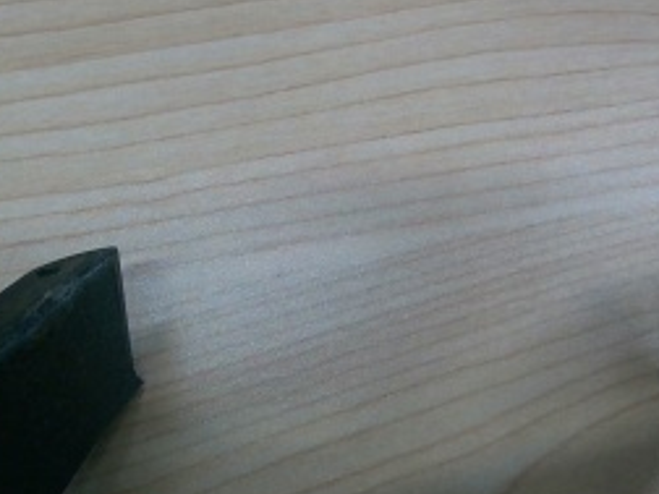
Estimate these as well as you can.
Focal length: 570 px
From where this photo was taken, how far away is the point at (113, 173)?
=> 11.7 cm
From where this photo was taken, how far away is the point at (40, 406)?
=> 6.6 cm
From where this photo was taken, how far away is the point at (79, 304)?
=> 7.3 cm
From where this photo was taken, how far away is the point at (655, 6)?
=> 13.4 cm
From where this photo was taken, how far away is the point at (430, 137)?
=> 11.9 cm
